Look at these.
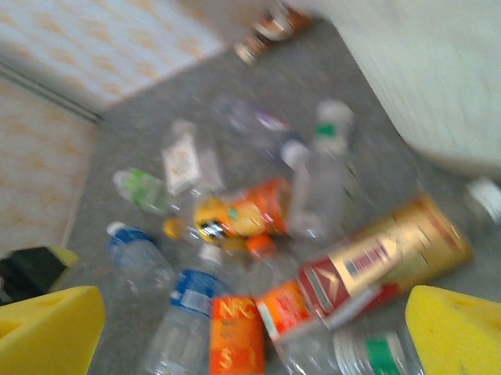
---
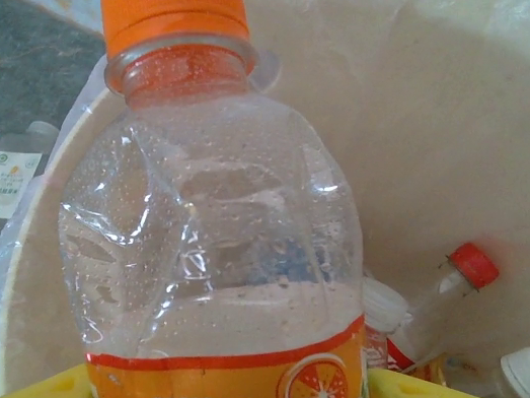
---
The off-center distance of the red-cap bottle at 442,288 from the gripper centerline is 0.139 m to the right.
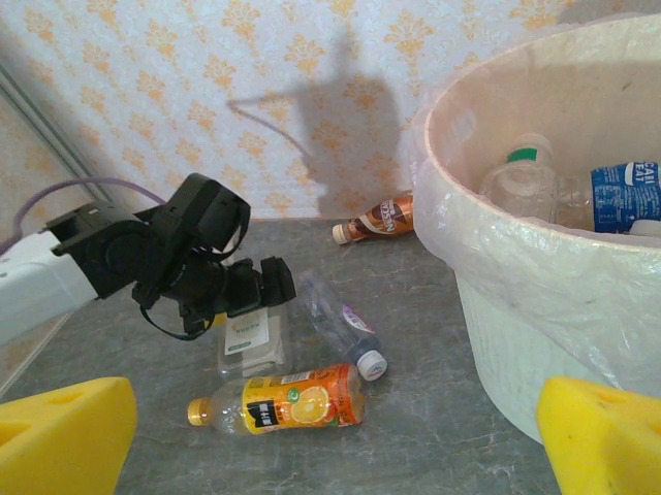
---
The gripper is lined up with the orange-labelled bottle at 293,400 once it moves 0.044 m to the left and 0.265 m down.
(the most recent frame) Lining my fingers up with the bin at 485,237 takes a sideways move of 0.080 m to the right.
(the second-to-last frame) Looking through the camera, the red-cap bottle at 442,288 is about 0.274 m away.
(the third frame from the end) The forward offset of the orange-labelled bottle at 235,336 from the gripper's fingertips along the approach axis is 0.147 m.
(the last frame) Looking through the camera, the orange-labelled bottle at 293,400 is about 0.429 m away.
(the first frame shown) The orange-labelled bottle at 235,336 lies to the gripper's left.
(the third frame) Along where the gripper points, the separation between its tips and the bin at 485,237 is 0.125 m.
